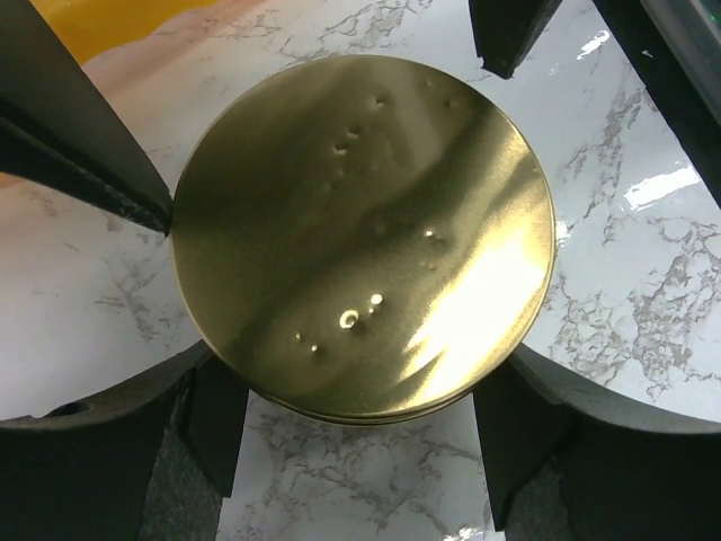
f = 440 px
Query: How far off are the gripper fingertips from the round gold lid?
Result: 6cm
